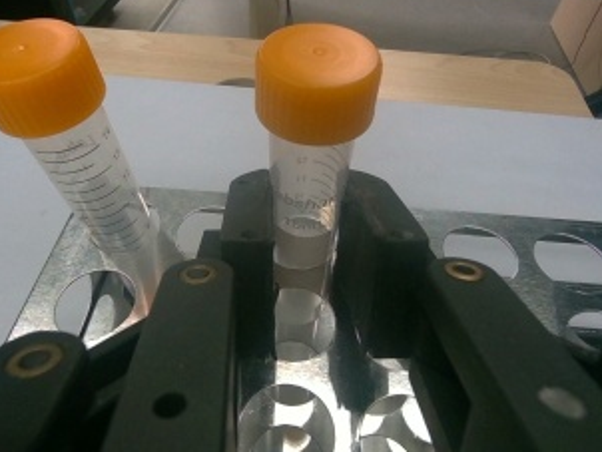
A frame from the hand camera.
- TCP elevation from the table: 7.2cm.
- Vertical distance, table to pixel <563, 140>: 0.0cm.
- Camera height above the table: 16.4cm.
